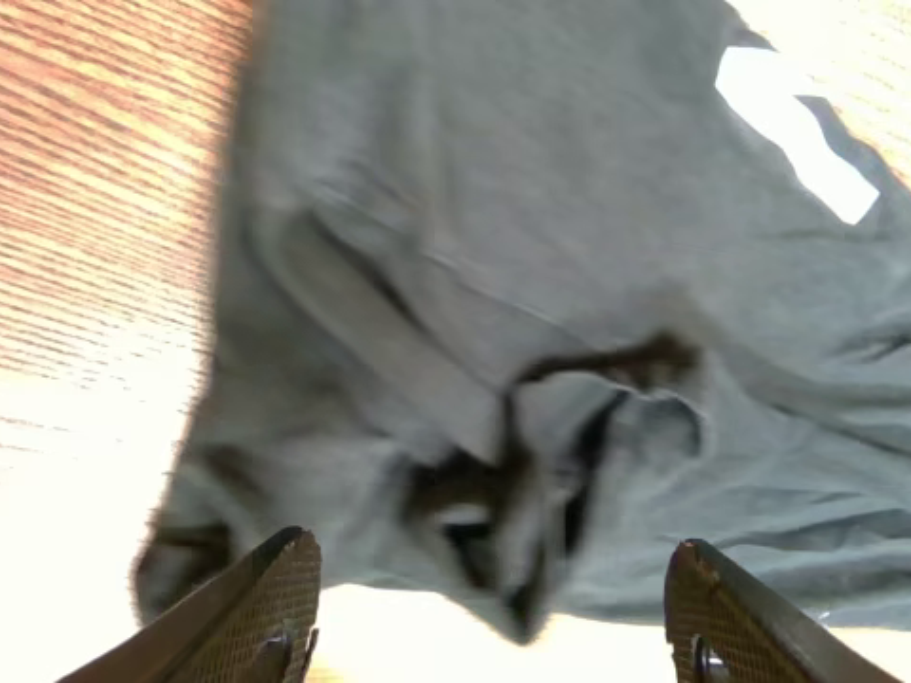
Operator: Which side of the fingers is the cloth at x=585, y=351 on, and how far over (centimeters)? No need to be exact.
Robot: right 3 centimeters
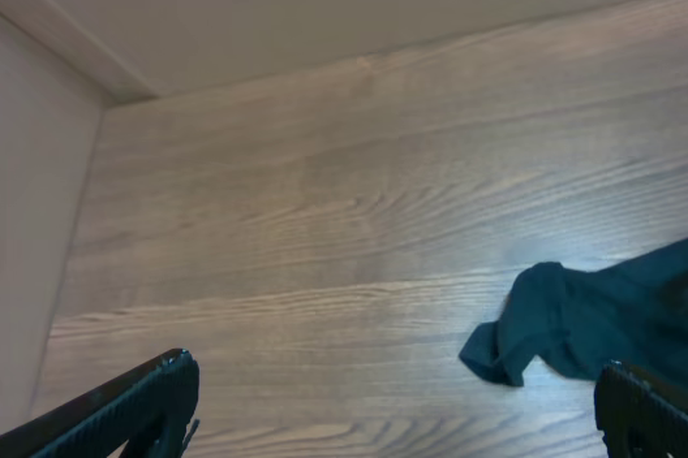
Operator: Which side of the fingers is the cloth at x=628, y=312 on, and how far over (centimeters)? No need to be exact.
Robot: right 25 centimeters
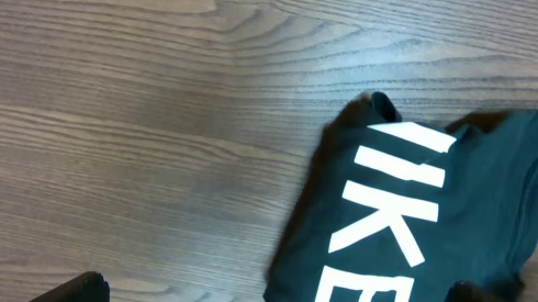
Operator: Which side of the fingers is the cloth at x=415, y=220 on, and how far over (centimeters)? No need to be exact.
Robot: right 12 centimeters
